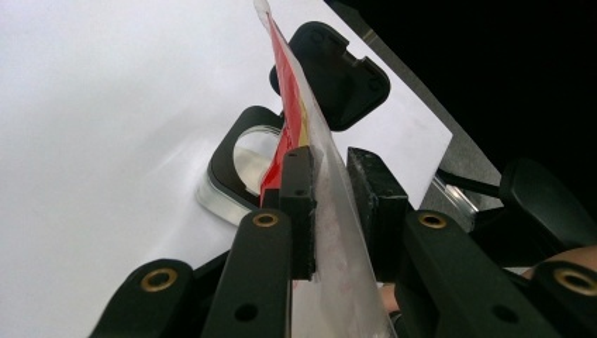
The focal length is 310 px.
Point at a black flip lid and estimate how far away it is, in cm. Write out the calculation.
Location: (331, 75)
Edges: (319, 22), (365, 115)
Size in pixels = sqrt((365 - 319)^2 + (115 - 22)^2) = 104 px
Physical size: about 6.9 cm
Distance = focal length * physical size / size in pixels = 310 * 6.9 / 104 = 20.6 cm
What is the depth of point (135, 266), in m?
0.24
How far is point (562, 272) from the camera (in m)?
0.06
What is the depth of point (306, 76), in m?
0.21
